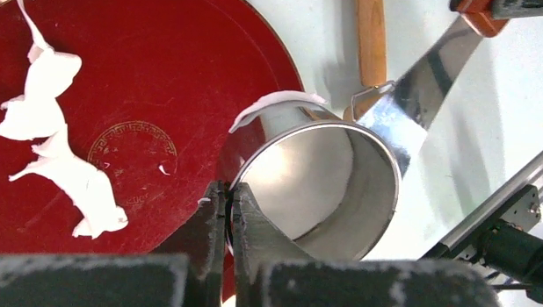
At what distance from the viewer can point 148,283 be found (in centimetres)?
3.3

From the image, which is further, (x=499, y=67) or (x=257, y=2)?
(x=499, y=67)

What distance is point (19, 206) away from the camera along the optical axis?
26.0cm

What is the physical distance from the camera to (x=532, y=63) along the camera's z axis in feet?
1.668

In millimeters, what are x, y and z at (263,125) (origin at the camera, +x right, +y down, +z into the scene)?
(-4, -10, 140)

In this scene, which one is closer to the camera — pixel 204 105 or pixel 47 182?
pixel 47 182

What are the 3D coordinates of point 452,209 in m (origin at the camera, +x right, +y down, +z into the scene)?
(0.231, 0.071, 0.511)

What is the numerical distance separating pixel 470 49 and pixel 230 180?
133mm

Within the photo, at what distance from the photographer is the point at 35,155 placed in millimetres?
256

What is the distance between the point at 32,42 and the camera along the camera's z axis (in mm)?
237

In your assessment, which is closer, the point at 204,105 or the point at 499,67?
the point at 204,105

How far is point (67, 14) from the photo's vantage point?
9.58 inches

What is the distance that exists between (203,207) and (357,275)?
0.082 metres

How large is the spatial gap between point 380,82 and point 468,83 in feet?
0.530

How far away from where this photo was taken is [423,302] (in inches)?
1.34

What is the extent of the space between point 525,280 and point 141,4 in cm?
52.6

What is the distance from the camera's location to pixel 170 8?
0.275 meters

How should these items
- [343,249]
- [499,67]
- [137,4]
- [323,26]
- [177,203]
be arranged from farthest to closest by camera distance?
[499,67] > [323,26] > [177,203] > [137,4] > [343,249]

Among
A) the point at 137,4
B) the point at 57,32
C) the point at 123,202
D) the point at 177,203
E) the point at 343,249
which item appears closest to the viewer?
the point at 343,249

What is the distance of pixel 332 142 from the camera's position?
161mm

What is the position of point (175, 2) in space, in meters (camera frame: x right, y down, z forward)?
(-0.073, -0.114, 0.276)

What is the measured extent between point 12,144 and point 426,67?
263 mm

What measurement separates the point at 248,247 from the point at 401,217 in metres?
0.418
